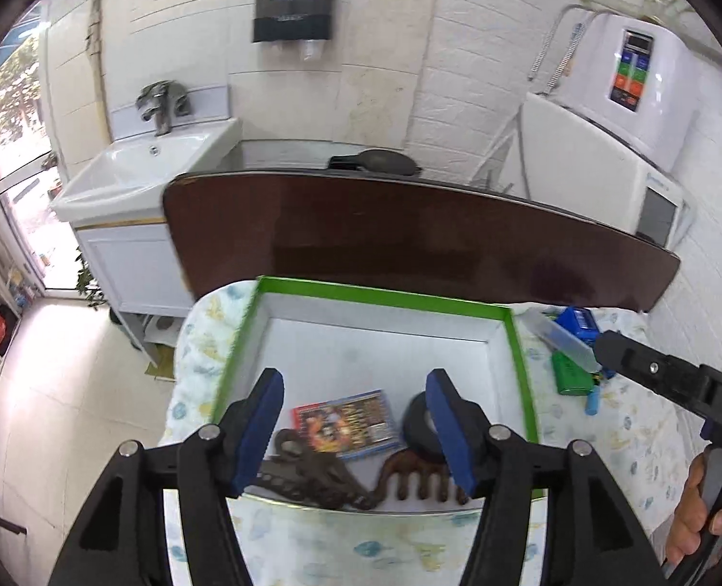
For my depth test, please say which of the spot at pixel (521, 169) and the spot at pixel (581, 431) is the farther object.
the spot at pixel (521, 169)

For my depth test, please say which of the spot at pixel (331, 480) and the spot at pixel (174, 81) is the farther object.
the spot at pixel (174, 81)

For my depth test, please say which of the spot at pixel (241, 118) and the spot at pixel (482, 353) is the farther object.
the spot at pixel (241, 118)

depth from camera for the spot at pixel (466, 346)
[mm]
342mm

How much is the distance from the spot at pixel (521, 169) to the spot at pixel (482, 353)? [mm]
556mm

